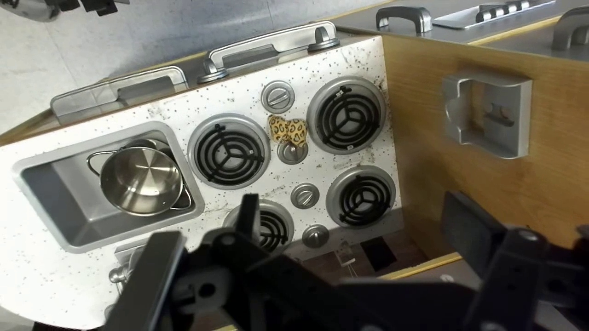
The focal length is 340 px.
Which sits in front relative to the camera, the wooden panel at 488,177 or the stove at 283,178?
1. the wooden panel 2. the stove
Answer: 1
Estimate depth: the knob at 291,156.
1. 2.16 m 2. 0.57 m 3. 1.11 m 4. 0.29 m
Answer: 2
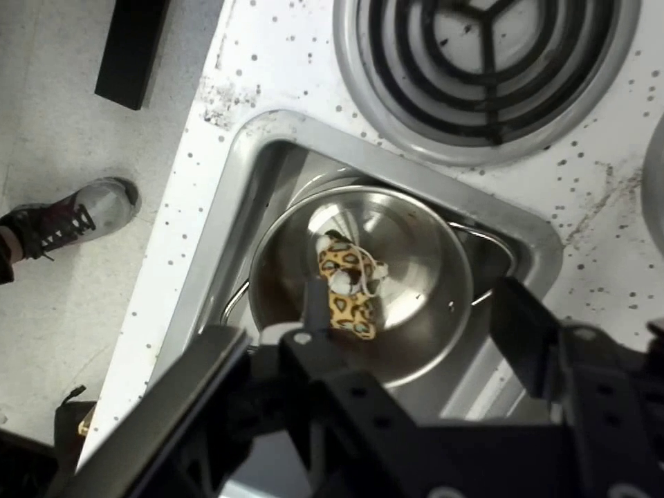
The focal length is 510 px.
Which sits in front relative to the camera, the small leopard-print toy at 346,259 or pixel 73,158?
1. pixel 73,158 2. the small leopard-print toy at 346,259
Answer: 2
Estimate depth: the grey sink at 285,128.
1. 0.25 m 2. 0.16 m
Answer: 1
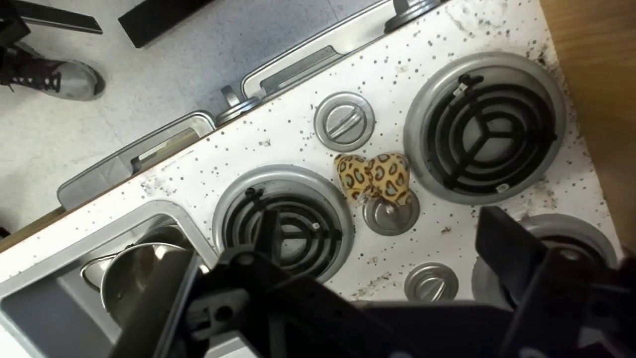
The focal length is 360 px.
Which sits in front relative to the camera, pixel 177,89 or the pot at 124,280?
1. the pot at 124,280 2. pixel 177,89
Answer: 1
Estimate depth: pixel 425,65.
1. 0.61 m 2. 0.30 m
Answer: 2
